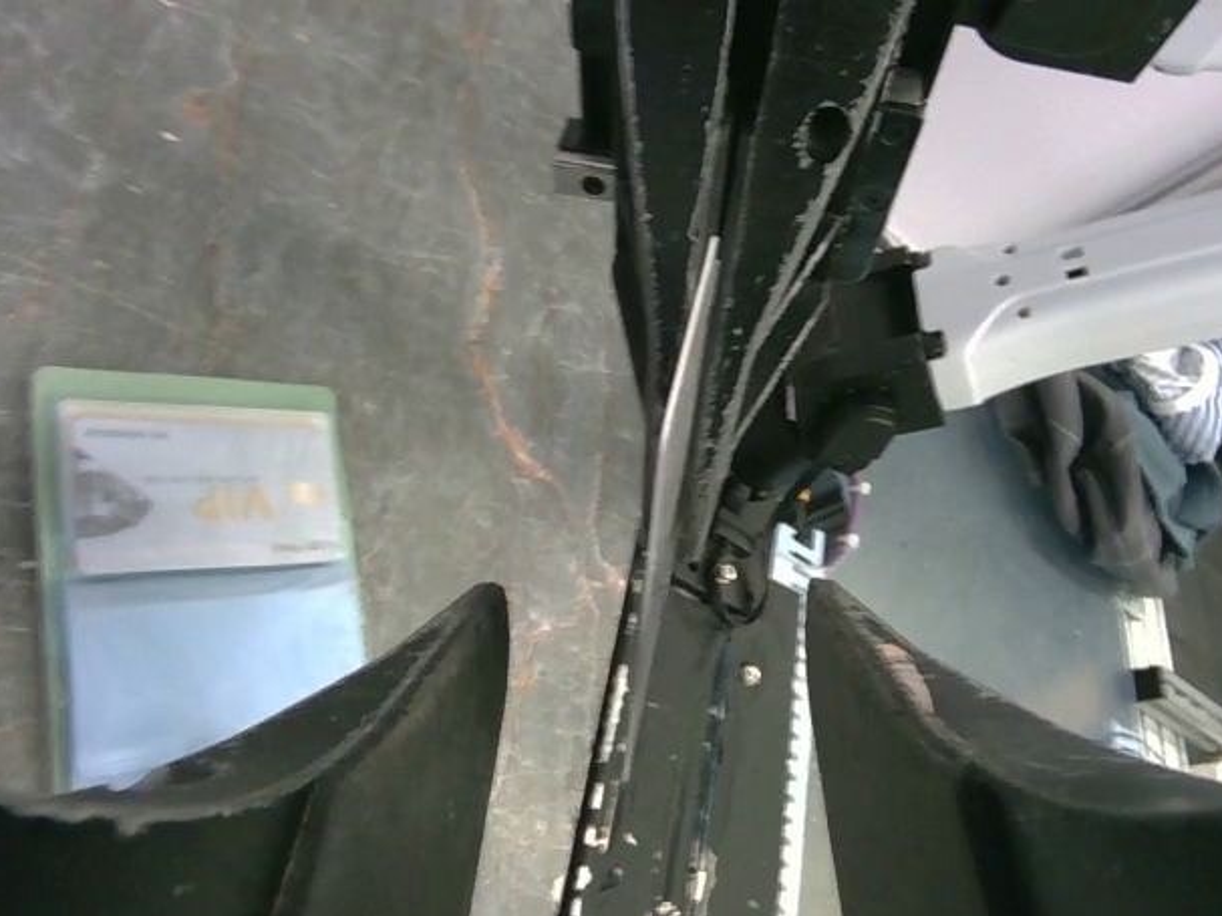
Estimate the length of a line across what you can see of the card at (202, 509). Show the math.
Real size ≈ 6.1 cm
Endpoints: (200, 408), (204, 569)
Size in the image = √((204 − 200)² + (569 − 408)²) = 161 px
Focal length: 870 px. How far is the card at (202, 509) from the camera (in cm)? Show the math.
Distance = focal length × real size / size in the image = 870 × 6.1 / 161 = 33.0 cm
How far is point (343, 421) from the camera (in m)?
0.367
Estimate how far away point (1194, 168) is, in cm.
63.2
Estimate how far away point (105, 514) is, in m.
0.291
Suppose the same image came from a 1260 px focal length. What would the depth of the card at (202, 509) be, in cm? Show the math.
Distance = focal length × real size / size in the image = 1260 × 6.1 / 161 = 47.7 cm
